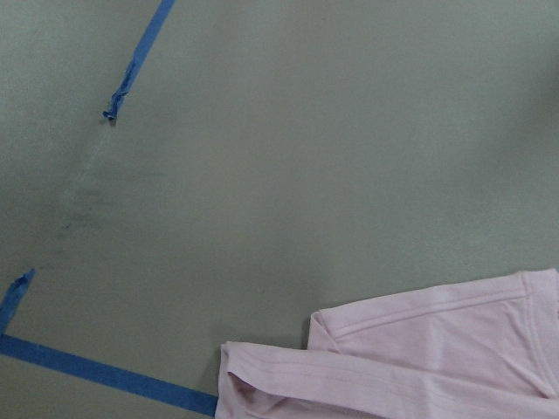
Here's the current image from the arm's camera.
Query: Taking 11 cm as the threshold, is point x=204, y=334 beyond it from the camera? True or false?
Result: true
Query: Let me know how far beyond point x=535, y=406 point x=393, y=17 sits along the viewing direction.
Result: 10.3 cm
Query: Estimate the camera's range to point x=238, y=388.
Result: 22.0 cm
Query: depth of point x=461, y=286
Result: 25.1 cm
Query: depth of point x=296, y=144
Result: 27.9 cm
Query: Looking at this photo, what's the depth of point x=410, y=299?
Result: 24.5 cm
